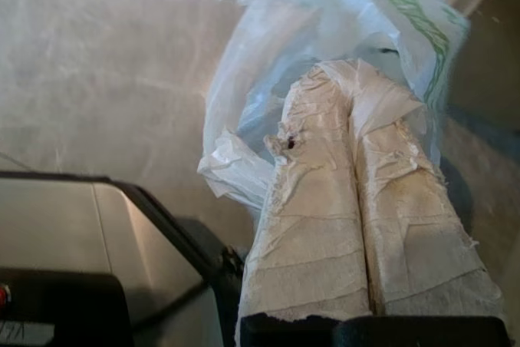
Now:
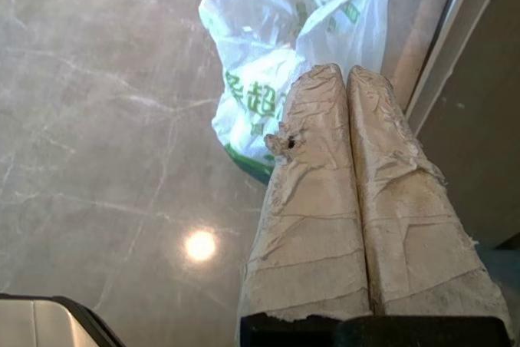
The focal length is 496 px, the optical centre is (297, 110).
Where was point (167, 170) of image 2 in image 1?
[200, 48]
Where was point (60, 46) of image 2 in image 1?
out of view
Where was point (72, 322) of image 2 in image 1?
[128, 204]
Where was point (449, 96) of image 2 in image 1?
[484, 11]
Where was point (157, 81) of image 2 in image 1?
out of view
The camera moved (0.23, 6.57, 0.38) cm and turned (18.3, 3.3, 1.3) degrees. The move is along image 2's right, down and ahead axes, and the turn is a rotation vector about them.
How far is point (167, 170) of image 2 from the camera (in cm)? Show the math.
In image 1: (200, 48)
Lens distortion: small
Without the rotation = (200, 48) rotated by (-18.3, -3.3, -1.3) degrees = (169, 211)
Disparity in y = 211 − 170 = 41 px
Pixels from centre = 211 − 110 = 101 px
Depth = (focal length × move down − pixels from centre × move ahead) ÷ disparity = (496 × 6.57 − 101 × 0.38) ÷ 41 = (3258.72 − 38.38) ÷ 41 = 3220.34 ÷ 41 = 78.5 cm
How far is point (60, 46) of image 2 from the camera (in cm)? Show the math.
In image 1: out of view, so can't triangulate
Depth by eye ≈ 89.7 cm
